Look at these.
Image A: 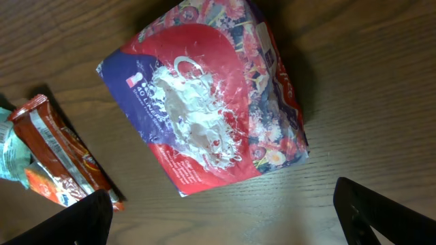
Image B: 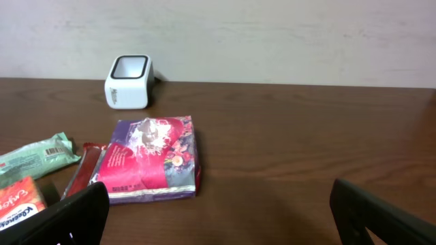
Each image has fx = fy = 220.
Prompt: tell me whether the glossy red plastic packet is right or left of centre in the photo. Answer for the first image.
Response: Left

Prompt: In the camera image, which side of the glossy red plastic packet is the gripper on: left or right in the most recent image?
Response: Right

